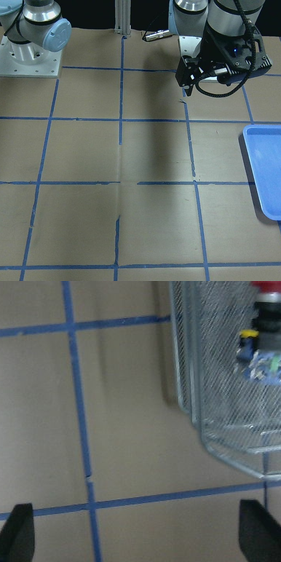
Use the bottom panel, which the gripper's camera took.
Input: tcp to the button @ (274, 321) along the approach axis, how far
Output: approximately 21.5 cm
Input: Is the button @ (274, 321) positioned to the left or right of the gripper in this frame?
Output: right
